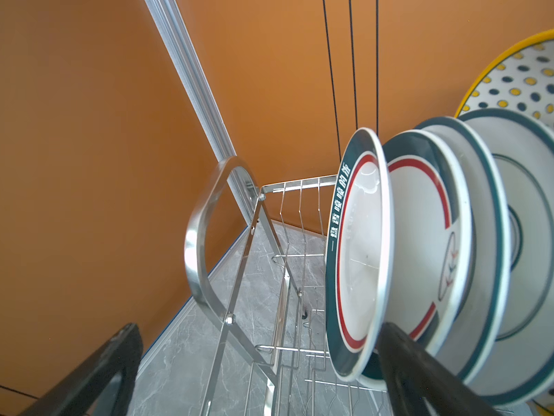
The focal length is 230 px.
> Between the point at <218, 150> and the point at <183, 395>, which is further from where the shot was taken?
point at <218, 150>
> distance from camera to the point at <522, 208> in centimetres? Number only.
14.5
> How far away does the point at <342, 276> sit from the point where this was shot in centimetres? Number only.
24.0
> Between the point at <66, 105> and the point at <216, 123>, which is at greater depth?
point at <216, 123>
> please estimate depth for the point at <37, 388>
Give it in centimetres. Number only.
42.7
